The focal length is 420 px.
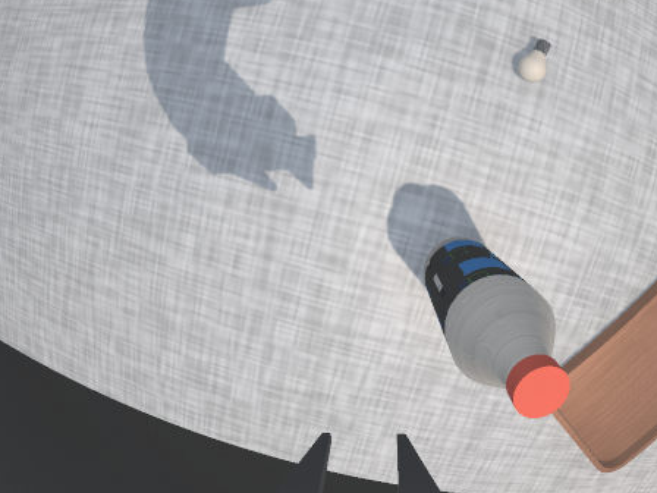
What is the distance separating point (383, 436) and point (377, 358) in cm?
10.2

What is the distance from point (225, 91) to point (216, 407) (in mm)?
339

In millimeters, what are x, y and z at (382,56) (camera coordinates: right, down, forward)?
(45, -172, 349)

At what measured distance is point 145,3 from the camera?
36.0 cm

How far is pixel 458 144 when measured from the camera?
0.36 metres

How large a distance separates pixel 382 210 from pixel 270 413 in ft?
0.84

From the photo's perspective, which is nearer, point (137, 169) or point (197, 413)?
point (137, 169)

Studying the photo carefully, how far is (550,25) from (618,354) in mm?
364

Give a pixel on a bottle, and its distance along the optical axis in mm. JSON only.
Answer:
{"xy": [496, 324], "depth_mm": 211}

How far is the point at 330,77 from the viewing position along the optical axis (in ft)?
1.18

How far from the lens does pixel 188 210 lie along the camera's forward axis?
40.0 cm

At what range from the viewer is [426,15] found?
336mm

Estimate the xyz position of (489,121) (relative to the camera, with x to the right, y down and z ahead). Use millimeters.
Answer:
(145, -116, 350)

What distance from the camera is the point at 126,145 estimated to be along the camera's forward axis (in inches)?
15.51

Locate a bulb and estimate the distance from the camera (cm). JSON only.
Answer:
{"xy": [534, 62], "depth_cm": 30.9}

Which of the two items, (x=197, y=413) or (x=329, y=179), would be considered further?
(x=197, y=413)

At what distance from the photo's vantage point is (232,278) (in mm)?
410

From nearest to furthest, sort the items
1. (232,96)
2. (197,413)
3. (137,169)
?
(232,96), (137,169), (197,413)

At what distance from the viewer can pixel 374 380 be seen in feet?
1.37

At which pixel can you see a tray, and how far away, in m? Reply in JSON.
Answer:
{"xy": [641, 373], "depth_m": 0.381}
